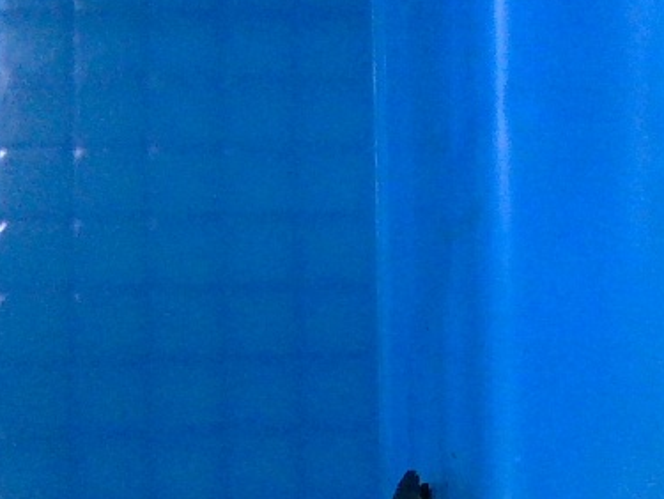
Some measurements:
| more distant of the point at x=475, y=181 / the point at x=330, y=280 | The point at x=330, y=280 |
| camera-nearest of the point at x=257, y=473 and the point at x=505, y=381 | The point at x=505, y=381 |
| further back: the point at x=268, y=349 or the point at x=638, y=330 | The point at x=268, y=349 |
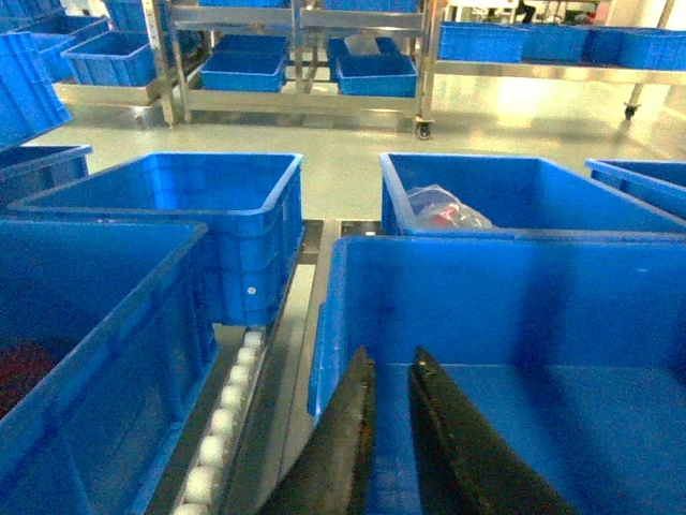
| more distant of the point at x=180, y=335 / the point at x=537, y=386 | The point at x=537, y=386 |
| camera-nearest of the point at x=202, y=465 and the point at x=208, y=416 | The point at x=202, y=465 |
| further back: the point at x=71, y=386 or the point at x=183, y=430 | The point at x=183, y=430 |
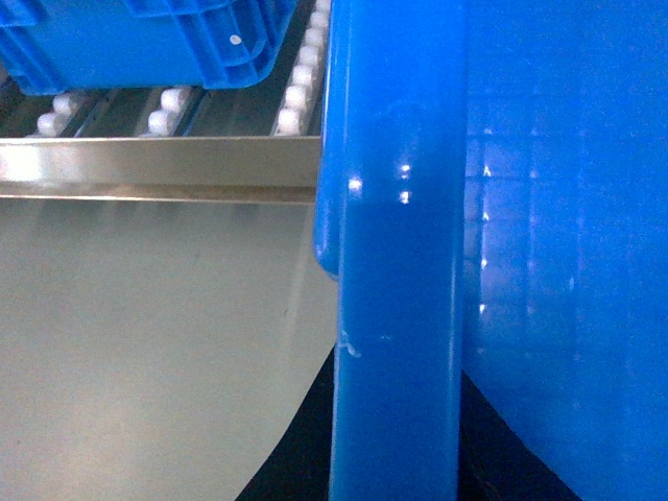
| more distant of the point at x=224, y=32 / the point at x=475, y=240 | The point at x=224, y=32 |
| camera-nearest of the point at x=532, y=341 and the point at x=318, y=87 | The point at x=532, y=341 |
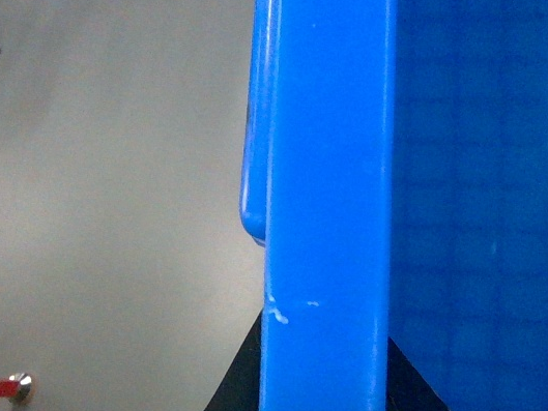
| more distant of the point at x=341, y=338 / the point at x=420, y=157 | The point at x=420, y=157 |
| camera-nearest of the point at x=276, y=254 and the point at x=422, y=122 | The point at x=276, y=254 |
